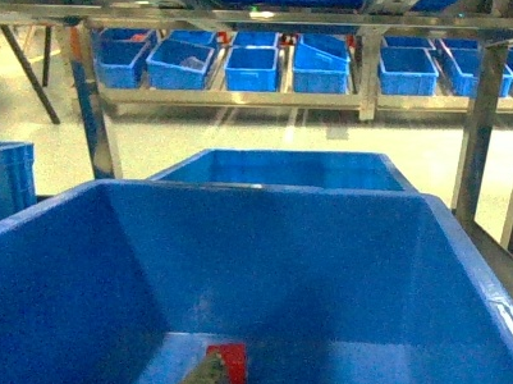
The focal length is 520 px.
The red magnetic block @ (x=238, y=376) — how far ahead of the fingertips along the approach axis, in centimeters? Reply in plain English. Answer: To be level with the red magnetic block @ (x=238, y=376), the gripper must still advance 26.9cm.
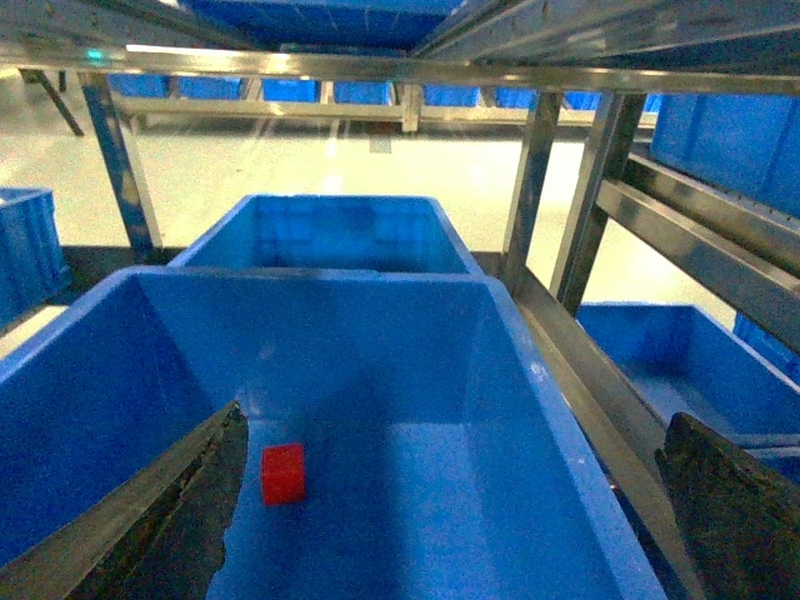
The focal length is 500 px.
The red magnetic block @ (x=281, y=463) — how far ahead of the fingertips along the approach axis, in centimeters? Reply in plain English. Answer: To be level with the red magnetic block @ (x=281, y=463), the gripper must still advance 23.3cm.
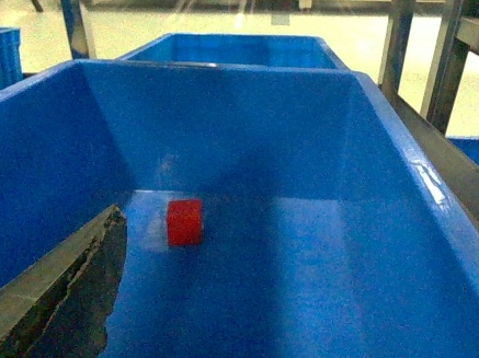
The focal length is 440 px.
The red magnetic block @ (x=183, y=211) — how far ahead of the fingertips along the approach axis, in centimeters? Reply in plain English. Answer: To be level with the red magnetic block @ (x=183, y=211), the gripper must still advance 28.0cm.
